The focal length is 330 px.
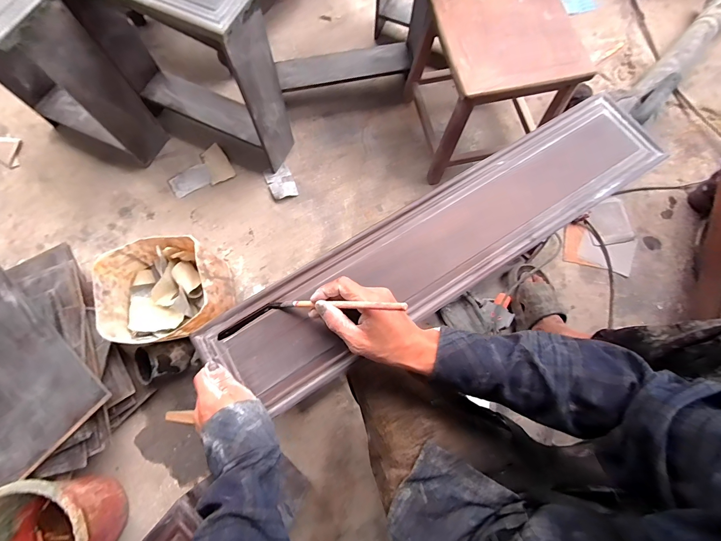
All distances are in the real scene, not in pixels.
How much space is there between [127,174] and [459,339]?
0.98 m

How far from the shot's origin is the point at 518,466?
43.1cm

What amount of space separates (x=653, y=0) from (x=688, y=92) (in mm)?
358

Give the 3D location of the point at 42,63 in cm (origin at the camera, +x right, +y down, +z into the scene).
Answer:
(-58.1, -37.9, 60.4)

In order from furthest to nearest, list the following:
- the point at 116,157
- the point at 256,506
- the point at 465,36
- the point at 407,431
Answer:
the point at 116,157
the point at 465,36
the point at 407,431
the point at 256,506

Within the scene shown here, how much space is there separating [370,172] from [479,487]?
75.4cm

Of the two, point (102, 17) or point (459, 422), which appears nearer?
point (459, 422)

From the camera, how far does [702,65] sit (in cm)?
99.7

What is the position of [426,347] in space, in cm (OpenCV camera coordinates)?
(7.4, 8.7, 37.2)

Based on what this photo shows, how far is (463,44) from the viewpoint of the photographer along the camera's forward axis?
2.181ft

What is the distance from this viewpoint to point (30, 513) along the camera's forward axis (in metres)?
0.63

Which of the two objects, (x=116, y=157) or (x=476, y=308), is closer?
(x=476, y=308)

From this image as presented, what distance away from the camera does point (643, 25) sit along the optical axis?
104.6 cm

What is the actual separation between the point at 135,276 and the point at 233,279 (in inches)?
8.32

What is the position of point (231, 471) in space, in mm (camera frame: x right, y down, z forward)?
(-129, 201, 329)

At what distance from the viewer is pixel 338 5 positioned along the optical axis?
41.80 inches

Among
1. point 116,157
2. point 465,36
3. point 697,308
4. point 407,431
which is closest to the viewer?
point 407,431

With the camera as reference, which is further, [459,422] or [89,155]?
[89,155]

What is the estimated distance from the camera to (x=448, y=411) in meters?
0.46

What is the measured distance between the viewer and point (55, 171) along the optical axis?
903 mm

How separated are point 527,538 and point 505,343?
0.18 meters

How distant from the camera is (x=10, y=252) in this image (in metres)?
0.83

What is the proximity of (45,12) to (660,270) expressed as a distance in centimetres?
142.0
